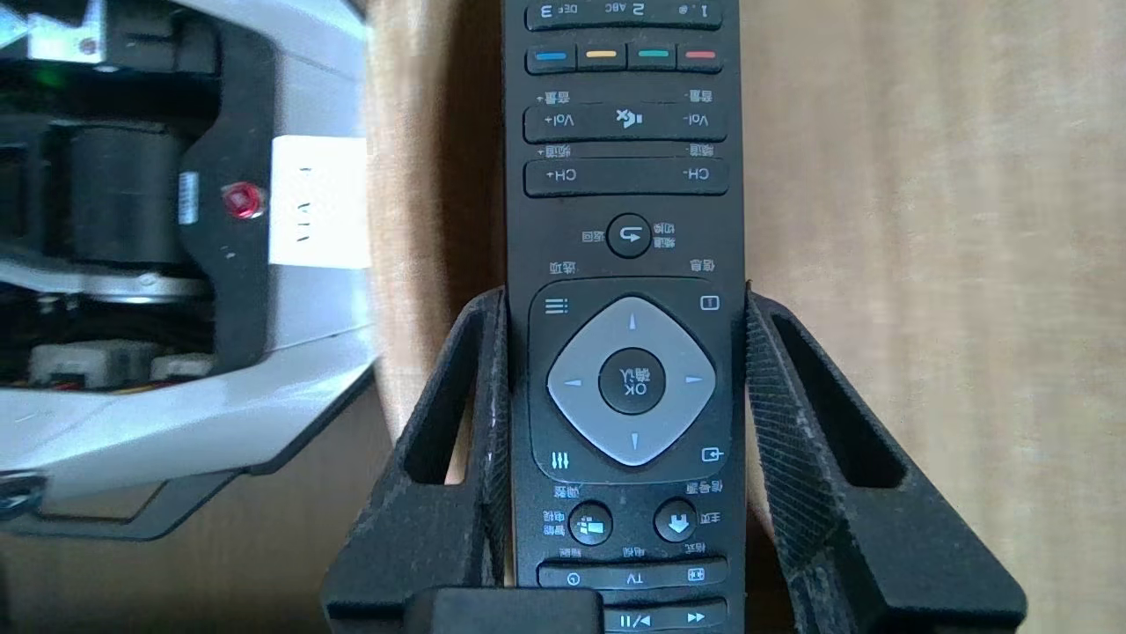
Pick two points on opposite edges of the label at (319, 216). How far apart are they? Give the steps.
Physical size ≈ 10.6 cm
Opposite edges: (319, 136), (319, 267)
Size in pixels = 267 − 136 = 131 px
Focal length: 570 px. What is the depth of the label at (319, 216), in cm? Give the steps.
Distance = focal length × physical size / size in pixels = 570 × 10.6 / 131 = 46.1 cm
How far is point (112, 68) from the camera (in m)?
0.484
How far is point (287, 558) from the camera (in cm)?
71.5
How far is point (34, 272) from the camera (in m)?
0.487
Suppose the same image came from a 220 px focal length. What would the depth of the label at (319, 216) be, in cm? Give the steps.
Distance = focal length × physical size / size in pixels = 220 × 10.6 / 131 = 17.8 cm
